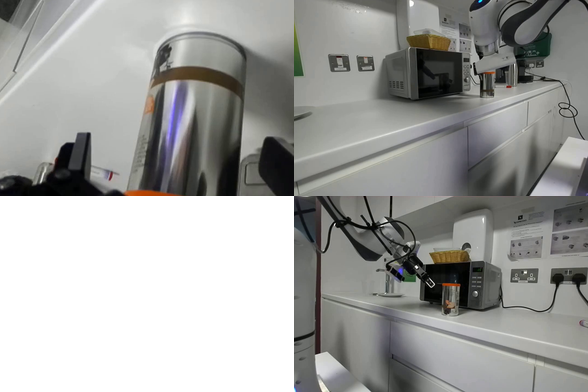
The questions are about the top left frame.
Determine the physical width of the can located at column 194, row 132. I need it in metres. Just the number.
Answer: 0.069
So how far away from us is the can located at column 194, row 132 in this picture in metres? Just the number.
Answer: 0.198
